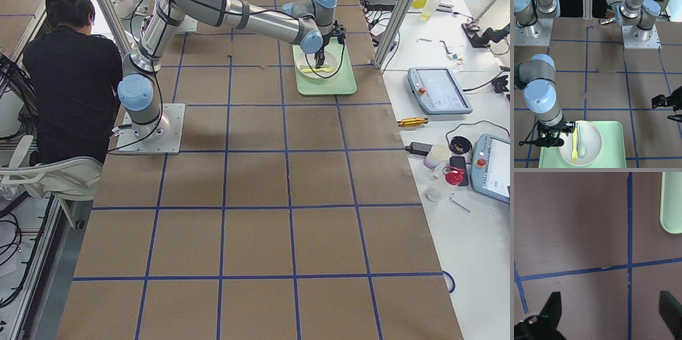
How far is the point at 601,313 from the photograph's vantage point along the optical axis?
39.6 centimetres

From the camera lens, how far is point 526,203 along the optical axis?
0.290 metres

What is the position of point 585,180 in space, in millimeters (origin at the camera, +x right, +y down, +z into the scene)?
(-23, -133, 289)

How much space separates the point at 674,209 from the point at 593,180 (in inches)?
6.68

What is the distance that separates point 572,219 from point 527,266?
5.25 inches

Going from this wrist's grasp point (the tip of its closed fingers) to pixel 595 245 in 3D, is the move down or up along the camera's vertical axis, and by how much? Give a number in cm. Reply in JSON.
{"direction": "up", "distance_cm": 5.9}

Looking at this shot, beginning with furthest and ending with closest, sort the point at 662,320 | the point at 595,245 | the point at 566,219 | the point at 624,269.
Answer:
the point at 662,320, the point at 624,269, the point at 595,245, the point at 566,219

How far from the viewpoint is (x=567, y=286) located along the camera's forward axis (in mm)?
359

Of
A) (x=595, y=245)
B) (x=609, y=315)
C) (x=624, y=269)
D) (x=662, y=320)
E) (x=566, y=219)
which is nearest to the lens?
(x=566, y=219)

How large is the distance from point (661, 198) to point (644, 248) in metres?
0.103

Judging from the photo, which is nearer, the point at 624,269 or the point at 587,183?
the point at 587,183

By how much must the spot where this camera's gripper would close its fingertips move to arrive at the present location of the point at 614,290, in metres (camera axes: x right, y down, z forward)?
(0.027, 0.041, 0.218)

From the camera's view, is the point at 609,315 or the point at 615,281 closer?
the point at 615,281

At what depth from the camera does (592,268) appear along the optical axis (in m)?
0.351

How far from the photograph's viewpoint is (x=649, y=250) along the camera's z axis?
35.3 centimetres

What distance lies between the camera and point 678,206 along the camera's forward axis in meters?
0.325

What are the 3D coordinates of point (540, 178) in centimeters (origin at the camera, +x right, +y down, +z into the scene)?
(-9.8, -13.2, 28.0)

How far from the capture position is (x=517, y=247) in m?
0.317

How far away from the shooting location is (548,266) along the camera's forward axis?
338 millimetres

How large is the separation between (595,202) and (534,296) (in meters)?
0.237

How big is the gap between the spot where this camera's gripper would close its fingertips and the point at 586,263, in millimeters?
191

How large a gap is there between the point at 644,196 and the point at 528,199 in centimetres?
21.2

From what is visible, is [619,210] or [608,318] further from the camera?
[608,318]

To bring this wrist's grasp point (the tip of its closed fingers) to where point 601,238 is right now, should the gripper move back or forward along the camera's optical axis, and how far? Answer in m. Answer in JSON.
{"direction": "forward", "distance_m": 0.171}

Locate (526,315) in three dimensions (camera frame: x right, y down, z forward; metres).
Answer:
(-0.162, 0.136, 0.373)

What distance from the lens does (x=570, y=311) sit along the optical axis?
0.383 metres

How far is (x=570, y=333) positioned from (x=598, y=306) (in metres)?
0.103
